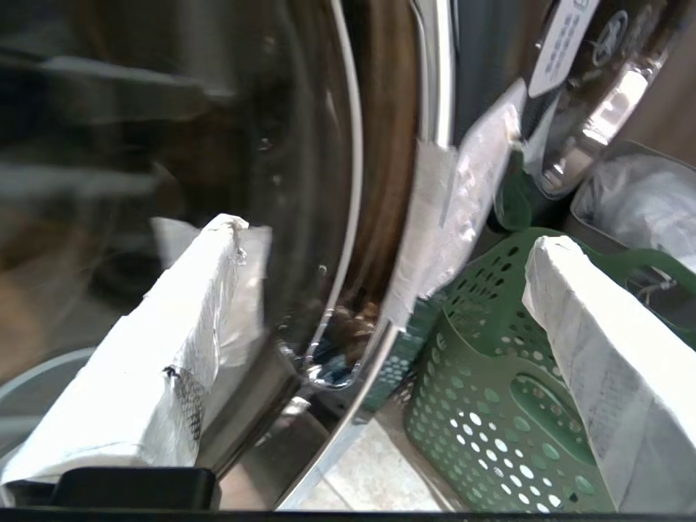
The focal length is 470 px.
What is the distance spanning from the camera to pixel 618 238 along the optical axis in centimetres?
68.7

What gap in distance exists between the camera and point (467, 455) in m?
0.508

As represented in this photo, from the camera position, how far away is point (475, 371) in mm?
448

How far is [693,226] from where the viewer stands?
2.351 ft

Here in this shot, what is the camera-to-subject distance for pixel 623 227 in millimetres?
698

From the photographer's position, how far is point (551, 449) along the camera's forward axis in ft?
1.359

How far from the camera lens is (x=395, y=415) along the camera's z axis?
610 millimetres

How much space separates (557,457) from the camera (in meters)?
0.412

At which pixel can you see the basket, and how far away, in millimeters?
(510, 405), 430 millimeters
